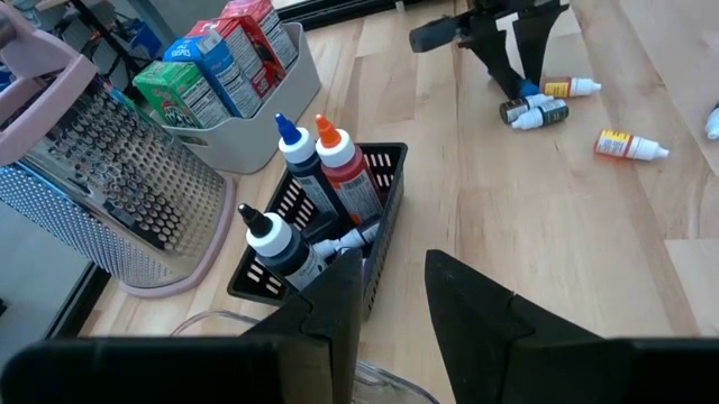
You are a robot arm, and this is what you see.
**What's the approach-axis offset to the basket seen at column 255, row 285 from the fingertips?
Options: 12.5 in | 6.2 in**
6.2 in

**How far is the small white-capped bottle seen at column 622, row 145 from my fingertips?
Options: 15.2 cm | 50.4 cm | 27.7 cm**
27.7 cm

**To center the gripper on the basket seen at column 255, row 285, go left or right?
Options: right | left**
left

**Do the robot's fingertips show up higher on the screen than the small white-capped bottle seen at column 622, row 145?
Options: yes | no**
no

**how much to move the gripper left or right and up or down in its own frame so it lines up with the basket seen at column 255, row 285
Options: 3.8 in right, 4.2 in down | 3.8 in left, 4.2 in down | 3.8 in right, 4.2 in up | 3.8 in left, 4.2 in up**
3.8 in left, 4.2 in down

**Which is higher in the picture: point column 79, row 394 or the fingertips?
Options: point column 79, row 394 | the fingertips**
the fingertips

